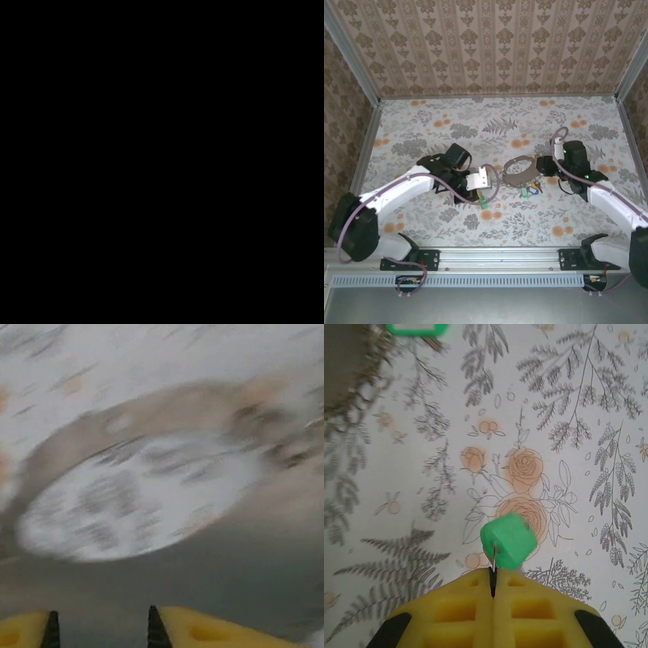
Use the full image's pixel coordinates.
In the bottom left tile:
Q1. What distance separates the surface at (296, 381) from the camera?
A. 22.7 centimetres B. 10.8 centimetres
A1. A.

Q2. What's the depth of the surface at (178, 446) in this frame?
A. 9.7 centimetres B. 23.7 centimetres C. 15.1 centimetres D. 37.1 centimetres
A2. B.

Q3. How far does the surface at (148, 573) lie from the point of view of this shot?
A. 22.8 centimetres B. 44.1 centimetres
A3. A.

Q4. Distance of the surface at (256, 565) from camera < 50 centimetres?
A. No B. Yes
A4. B.

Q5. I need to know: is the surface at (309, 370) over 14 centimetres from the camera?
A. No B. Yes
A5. B.

